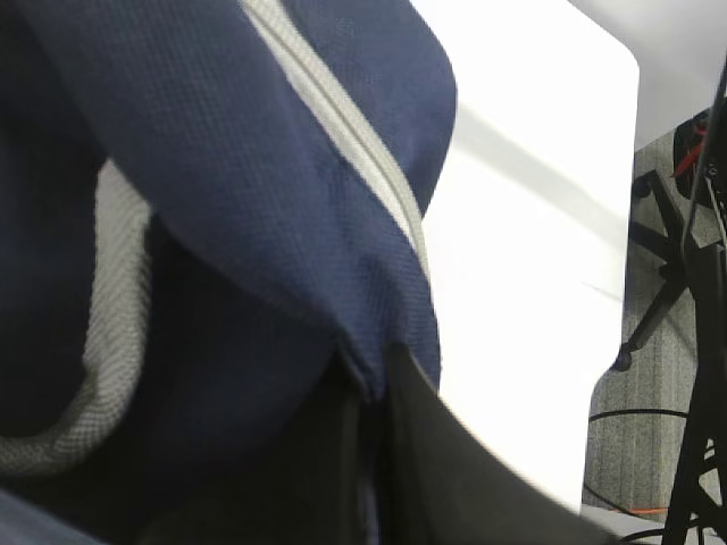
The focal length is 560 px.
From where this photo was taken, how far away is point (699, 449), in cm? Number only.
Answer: 49.8
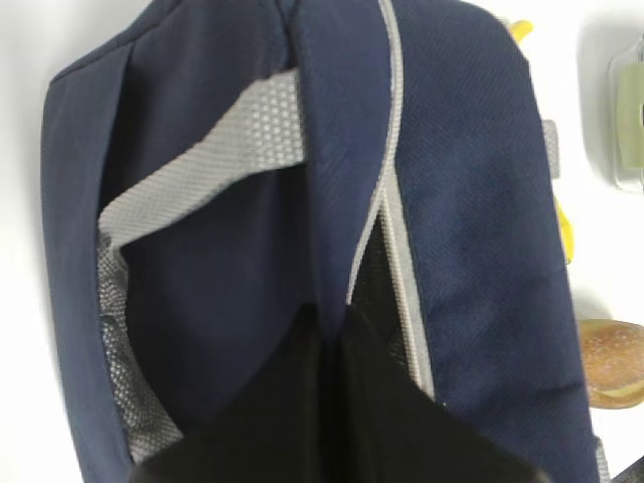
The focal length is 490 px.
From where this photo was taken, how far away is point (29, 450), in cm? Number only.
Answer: 28.6
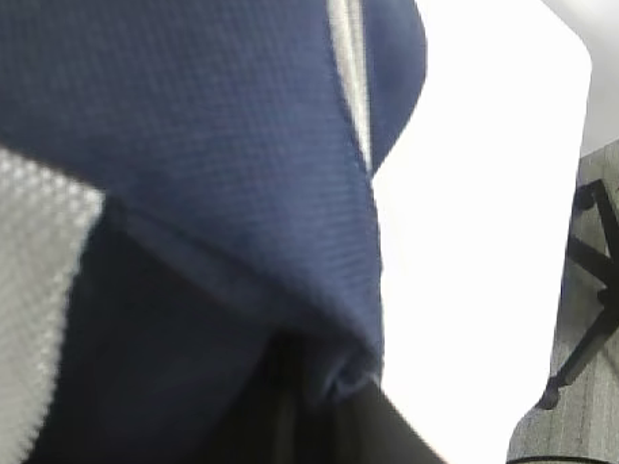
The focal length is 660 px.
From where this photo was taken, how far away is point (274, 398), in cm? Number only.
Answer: 9.3
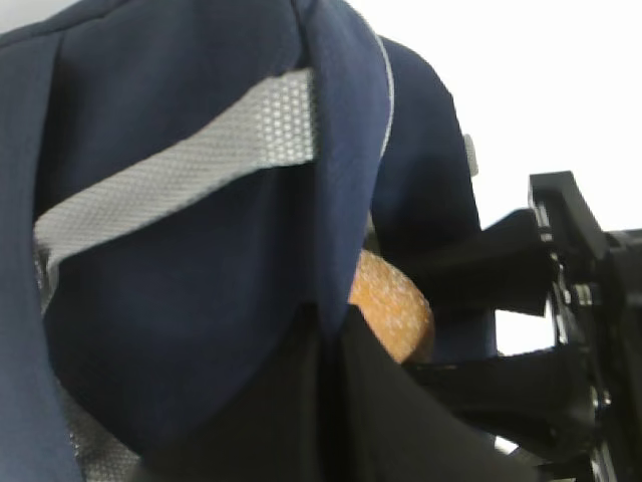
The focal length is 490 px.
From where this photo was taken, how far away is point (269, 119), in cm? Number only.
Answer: 11.1
